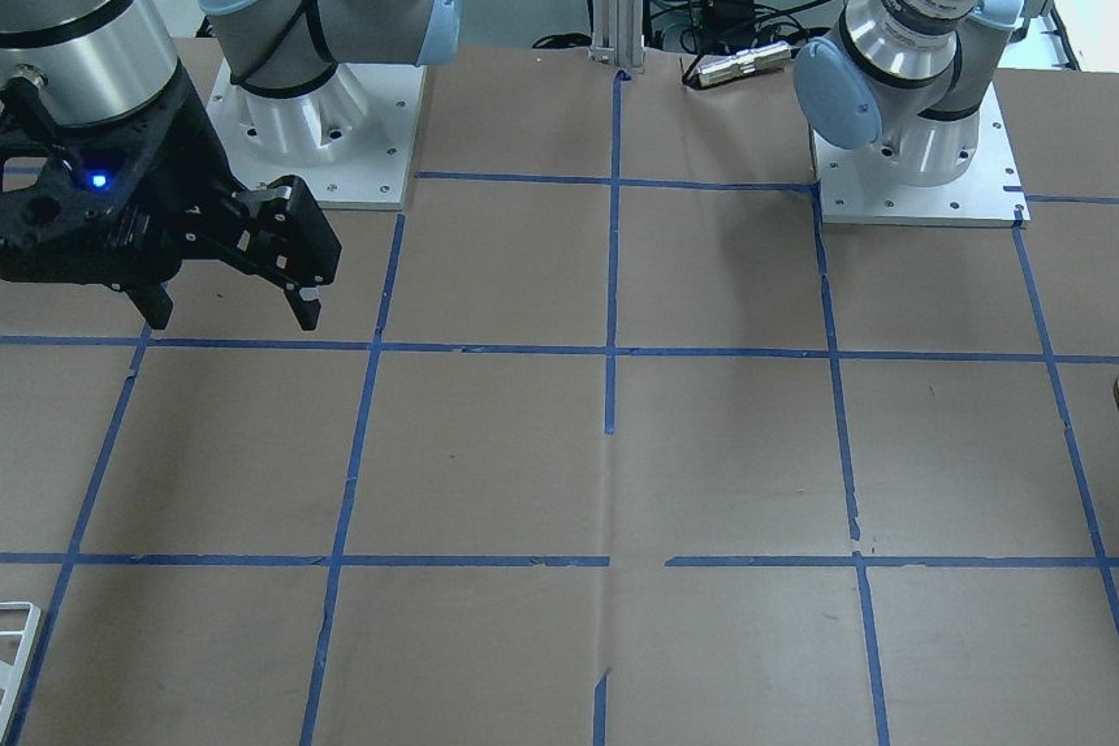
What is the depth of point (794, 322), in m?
1.00
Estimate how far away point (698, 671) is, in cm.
80.5
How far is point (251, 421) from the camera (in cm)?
91.0
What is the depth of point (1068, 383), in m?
0.98
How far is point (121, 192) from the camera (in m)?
0.40
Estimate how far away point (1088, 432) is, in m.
0.95
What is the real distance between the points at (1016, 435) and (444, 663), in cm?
61.0
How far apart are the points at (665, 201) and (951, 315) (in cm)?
36.0
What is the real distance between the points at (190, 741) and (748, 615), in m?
0.49
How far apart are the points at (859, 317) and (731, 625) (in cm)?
38.6
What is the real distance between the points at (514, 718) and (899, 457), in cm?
45.2
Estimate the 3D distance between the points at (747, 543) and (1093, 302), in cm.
50.9
